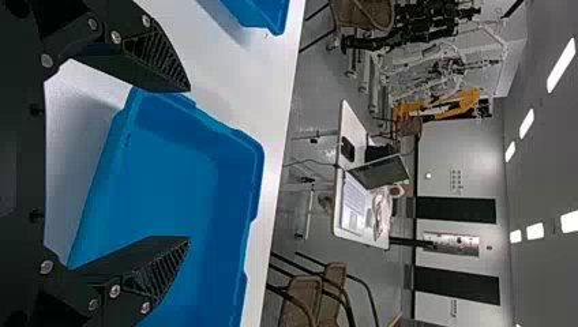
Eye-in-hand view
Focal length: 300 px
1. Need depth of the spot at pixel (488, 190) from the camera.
Roughly 668.9 cm from the viewpoint.
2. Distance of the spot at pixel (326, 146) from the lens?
The camera is 295.9 cm from the spot at pixel (326, 146).
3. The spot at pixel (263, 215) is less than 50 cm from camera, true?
No
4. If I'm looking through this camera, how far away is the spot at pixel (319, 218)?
Roughly 280.0 cm from the viewpoint.
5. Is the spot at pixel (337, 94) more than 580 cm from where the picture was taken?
No
